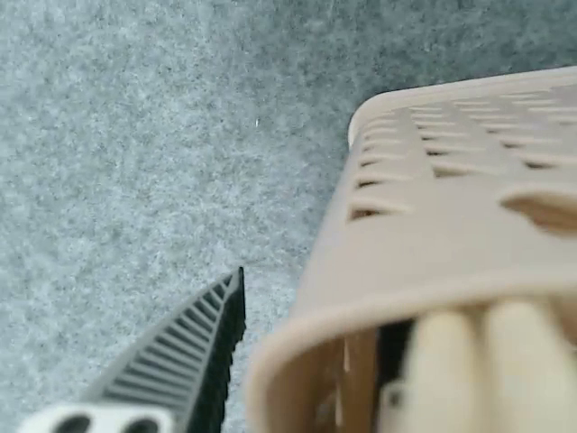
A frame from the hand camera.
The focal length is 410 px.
The range from the camera to point 339,108 is 18 cm.
Measured from the camera, the farther of point 240,246 and point 312,47 is point 240,246.
The range from the camera to point 179,202 is 19 cm.
Along the camera's viewing axis, point 5,380 is 24 cm out.
The camera is separated from point 219,91 by 18 cm.
The distance between the lens and point 244,256 is 20 cm.
